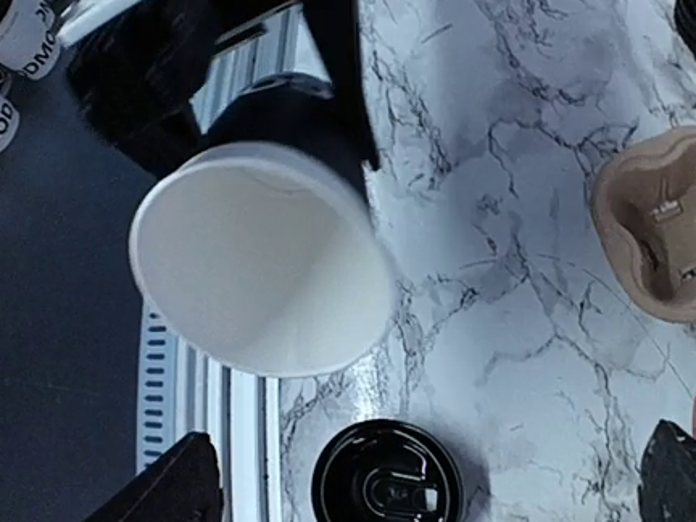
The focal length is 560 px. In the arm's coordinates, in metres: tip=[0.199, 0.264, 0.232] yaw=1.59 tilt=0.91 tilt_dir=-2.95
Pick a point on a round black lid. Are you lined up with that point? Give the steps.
Round black lid: pixel (387, 484)
Going straight down, the gripper lands at: (516, 441)
Offset right in the image: about -0.074 m
Offset up in the image: about -0.025 m
Image right, in the arm's axes = (cos(yaw), sin(yaw)) = (cos(1.59), sin(1.59)) = (-0.019, 1.000)
Image up, in the arm's axes = (-sin(yaw), cos(yaw)) = (-1.000, -0.019)
Move = offset right * image right + offset up * image up = -0.074 * (-0.019, 1.000) + (-0.025) * (-1.000, -0.019) = (0.026, -0.074) m
Target = tip + move = (0.199, 0.264) + (0.026, -0.074) = (0.225, 0.190) m
Distance to move = sqrt(0.026^2 + (-0.074)^2) = 0.078 m
Lined up (within 0.02 m)? 0.078 >= 0.02, so no
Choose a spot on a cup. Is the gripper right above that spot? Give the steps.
Cup: pixel (258, 255)
Going straight down, the gripper lands at: (516, 441)
Offset right in the image: about -0.067 m
Offset up in the image: about 0.061 m
Image right, in the arm's axes = (cos(yaw), sin(yaw)) = (cos(1.59), sin(1.59)) = (-0.019, 1.000)
Image up, in the arm's axes = (-sin(yaw), cos(yaw)) = (-1.000, -0.019)
Move = offset right * image right + offset up * image up = -0.067 * (-0.019, 1.000) + 0.061 * (-1.000, -0.019) = (-0.060, -0.068) m
Target = tip + move = (0.199, 0.264) + (-0.060, -0.068) = (0.139, 0.196) m
Distance to move = sqrt((-0.060)^2 + (-0.068)^2) = 0.091 m
Lined up (within 0.02 m)? 0.091 >= 0.02, so no
